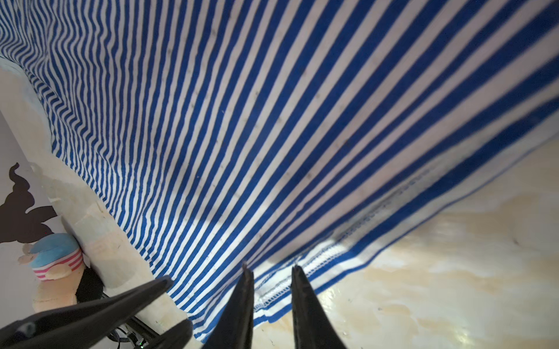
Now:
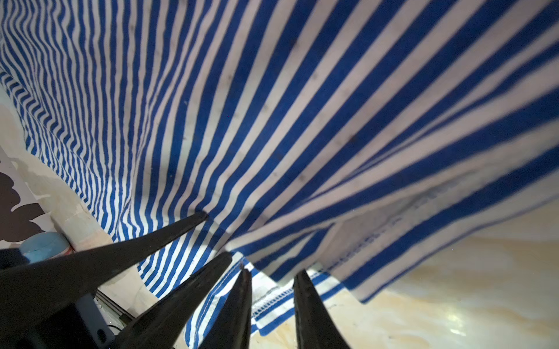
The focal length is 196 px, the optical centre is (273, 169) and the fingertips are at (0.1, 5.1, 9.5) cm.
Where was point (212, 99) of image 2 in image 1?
[242, 109]
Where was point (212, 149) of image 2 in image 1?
[234, 156]
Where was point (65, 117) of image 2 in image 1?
[96, 123]
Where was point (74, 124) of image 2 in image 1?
[104, 128]
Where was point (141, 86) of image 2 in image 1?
[172, 97]
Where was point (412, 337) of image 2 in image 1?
[396, 306]
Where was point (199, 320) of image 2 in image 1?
[209, 312]
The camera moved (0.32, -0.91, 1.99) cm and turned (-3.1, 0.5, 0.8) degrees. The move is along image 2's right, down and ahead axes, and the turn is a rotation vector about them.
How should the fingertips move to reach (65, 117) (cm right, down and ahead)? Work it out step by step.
In image 1: (96, 123)
Lens distortion: small
Corrected for the turn = (96, 123) rotated by (3.1, -0.5, -0.8) degrees = (90, 114)
Parallax in x = 90 − 65 = 25 px
Pixels from centre = 90 − 273 = -183 px
Depth = (focal length × move right − pixels from centre × move ahead) / parallax = (196 × 0.32 − (-183) × 1.99) / 25 = (62.72 − (-364.17)) / 25 = 426.89 / 25 = 17.1 cm
Right of the camera ≈ -18.2 cm
Down from the camera ≈ -4.2 cm
From the fingertips = (right, down, depth) − fingertips = (-18.2, -4.2, 17.1) − (0.1, 5.1, 9.5) = (-18.3, -9.3, 7.6) cm
Would the fingertips close on that exact spot? no
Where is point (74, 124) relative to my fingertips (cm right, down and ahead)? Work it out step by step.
In image 1: (104, 128)
Lens distortion: small
Corrected for the turn = (104, 128) rotated by (3.1, -0.5, -0.8) degrees = (98, 119)
Parallax in x = 98 − 74 = 24 px
Pixels from centre = 98 − 273 = -175 px
Depth = (focal length × move right − pixels from centre × move ahead) / parallax = (196 × 0.32 − (-175) × 1.99) / 24 = (62.72 − (-348.25)) / 24 = 410.97 / 24 = 17.1 cm
Right of the camera ≈ -17.4 cm
Down from the camera ≈ -3.7 cm
From the fingertips = (right, down, depth) − fingertips = (-17.4, -3.7, 17.1) − (0.1, 5.1, 9.5) = (-17.5, -8.8, 7.6) cm
Would the fingertips close on that exact spot? no
